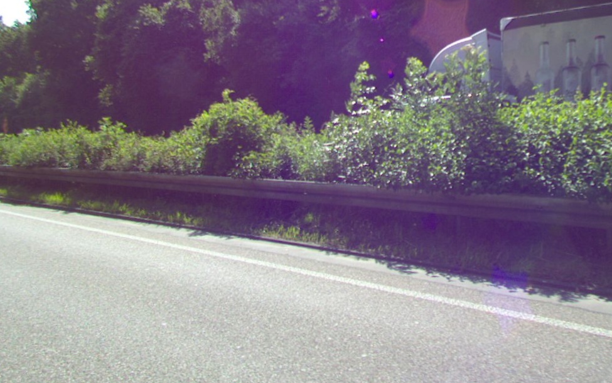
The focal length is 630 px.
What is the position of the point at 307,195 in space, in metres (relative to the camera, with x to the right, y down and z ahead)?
(0.04, 0.05, 9.53)

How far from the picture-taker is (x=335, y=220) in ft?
31.2

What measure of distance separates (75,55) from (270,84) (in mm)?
27927

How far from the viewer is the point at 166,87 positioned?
159 ft

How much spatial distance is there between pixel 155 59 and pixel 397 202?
38.0 metres

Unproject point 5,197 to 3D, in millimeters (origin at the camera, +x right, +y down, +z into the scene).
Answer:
(-7761, 92, 17935)

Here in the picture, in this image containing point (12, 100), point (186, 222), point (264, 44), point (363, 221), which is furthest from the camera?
point (12, 100)

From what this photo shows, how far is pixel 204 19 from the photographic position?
44252 millimetres

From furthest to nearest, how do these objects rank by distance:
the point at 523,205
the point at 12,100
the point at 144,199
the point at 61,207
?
the point at 12,100 > the point at 61,207 > the point at 144,199 > the point at 523,205

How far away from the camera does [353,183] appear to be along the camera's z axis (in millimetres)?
8662

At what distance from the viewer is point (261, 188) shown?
10.4 metres

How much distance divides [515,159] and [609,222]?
1446mm

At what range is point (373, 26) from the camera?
2653 centimetres

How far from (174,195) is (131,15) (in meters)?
38.9

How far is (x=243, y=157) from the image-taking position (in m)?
11.2

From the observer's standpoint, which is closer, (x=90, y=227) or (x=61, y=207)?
(x=90, y=227)

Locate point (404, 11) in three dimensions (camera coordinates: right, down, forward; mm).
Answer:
(4365, -7761, 27051)

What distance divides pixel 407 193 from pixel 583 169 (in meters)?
2.34

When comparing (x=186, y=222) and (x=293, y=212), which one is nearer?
(x=293, y=212)

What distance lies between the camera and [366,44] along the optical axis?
27105 millimetres

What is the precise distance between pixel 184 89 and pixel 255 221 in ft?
114

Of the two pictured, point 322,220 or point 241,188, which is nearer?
point 322,220

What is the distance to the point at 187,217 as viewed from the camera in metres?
11.4
